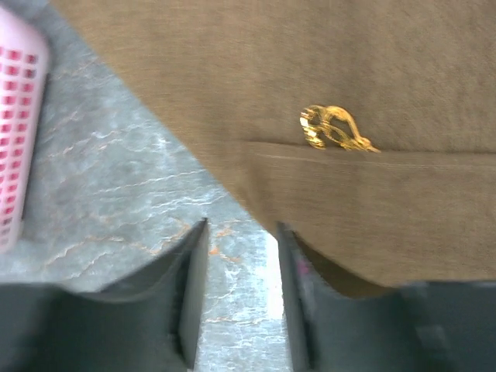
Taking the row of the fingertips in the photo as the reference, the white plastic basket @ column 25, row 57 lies above it.
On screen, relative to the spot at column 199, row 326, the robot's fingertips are higher.
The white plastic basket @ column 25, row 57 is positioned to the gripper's left.
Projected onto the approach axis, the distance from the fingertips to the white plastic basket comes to 0.13 metres.
